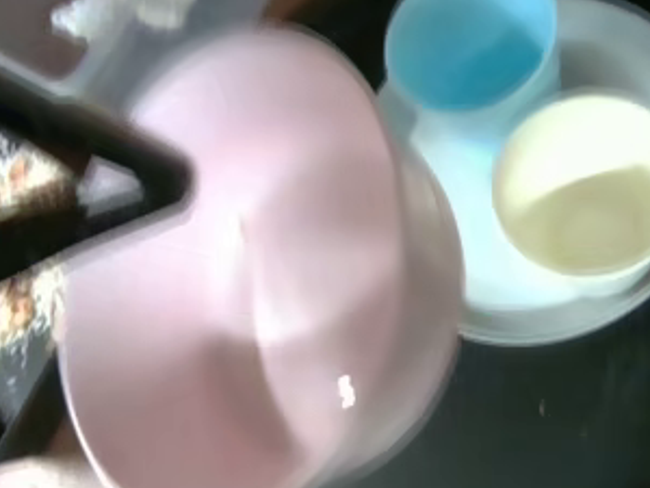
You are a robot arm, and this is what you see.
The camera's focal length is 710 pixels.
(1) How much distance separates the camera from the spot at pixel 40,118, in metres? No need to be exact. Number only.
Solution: 0.18
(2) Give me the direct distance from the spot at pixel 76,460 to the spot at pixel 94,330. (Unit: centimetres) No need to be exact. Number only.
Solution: 27
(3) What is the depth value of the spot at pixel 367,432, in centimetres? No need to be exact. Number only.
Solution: 18
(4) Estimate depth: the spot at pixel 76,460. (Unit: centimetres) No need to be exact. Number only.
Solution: 45
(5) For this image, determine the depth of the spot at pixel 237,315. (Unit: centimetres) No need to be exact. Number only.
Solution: 23
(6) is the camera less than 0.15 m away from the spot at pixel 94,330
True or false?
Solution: False.
